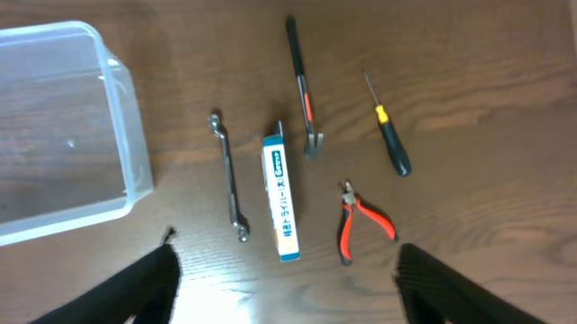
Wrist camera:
The horizontal offset in the image from the tool tip to the wrench at pixel (228, 175) is 7.5 cm left.
The forward offset of the screwdriver at pixel (388, 135) from the gripper's fingertips along the gripper's axis is 29.5 cm.
Along where the gripper points, the separation between its tips and the wrench at pixel (228, 175) is 25.9 cm.
The fingertips would come level with the blue-and-white box at pixel (279, 194) after a forward move of 19.2 cm.
To line up with the screwdriver at pixel (388, 135), the gripper must shift right.
